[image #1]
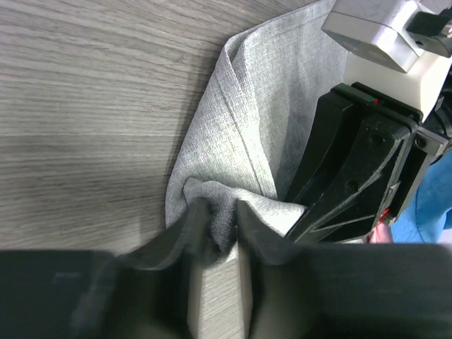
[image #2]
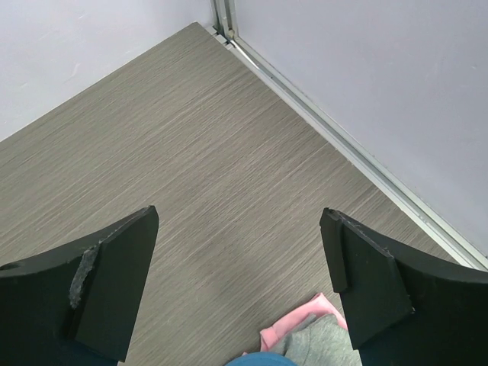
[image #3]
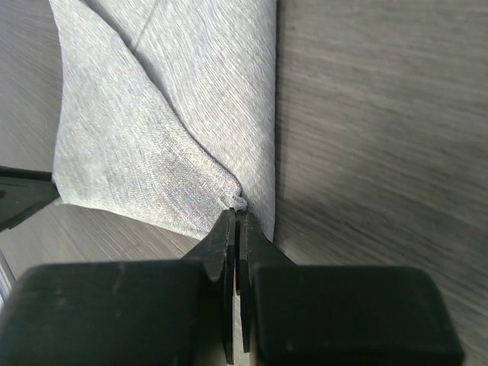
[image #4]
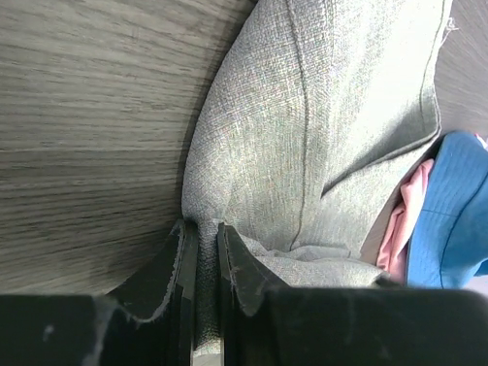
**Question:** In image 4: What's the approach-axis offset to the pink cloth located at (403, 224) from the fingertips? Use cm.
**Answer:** 12.8 centimeters

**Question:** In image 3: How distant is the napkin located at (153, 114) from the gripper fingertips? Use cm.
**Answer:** 8.9 centimeters

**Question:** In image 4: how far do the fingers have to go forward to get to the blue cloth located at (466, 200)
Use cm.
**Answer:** 15.1 centimeters

